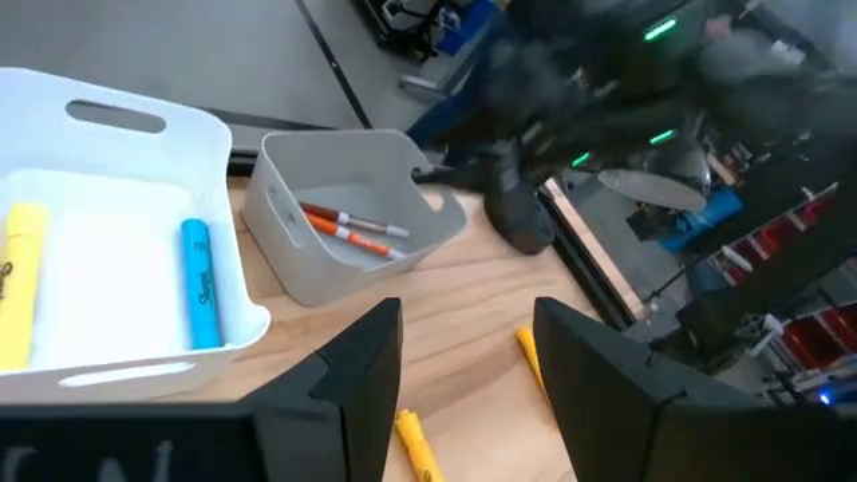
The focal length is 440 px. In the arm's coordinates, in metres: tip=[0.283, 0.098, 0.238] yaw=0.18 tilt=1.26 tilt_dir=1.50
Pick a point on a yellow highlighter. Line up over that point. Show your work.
Yellow highlighter: pixel (28, 214)
Going straight down, the gripper lands: below the image
Error right in the image ≈ -0.161 m
Error up in the image ≈ 0.143 m
Image right, in the arm's axes = (cos(yaw), sin(yaw)) = (cos(0.18), sin(0.18)) = (0.984, 0.179)
Image up, in the arm's axes = (-sin(yaw), cos(yaw)) = (-0.179, 0.984)
Move = error right · image right + error up · image up = -0.161 · (0.984, 0.179) + 0.143 · (-0.179, 0.984) = (-0.184, 0.112) m
Target = tip + move = (0.283, 0.098) + (-0.184, 0.112) = (0.099, 0.210) m
Distance to move = √((-0.184)² + 0.112²) = 0.215 m
Lined up before the move (within 0.02 m)? 0.215 ≥ 0.02, so no
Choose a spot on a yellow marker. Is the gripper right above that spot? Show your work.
Yellow marker: pixel (409, 429)
Going straight down, the gripper lands: below the image
Error right in the image ≈ 0.136 m
Error up in the image ≈ 0.089 m
Image right, in the arm's axes = (cos(yaw), sin(yaw)) = (cos(0.18), sin(0.18)) = (0.984, 0.179)
Image up, in the arm's axes = (-sin(yaw), cos(yaw)) = (-0.179, 0.984)
Move = error right · image right + error up · image up = 0.136 · (0.984, 0.179) + 0.089 · (-0.179, 0.984) = (0.118, 0.112) m
Target = tip + move = (0.283, 0.098) + (0.118, 0.112) = (0.401, 0.210) m
Distance to move = √(0.118² + 0.112²) = 0.163 m
Lined up (within 0.02 m)? 0.163 ≥ 0.02, so no
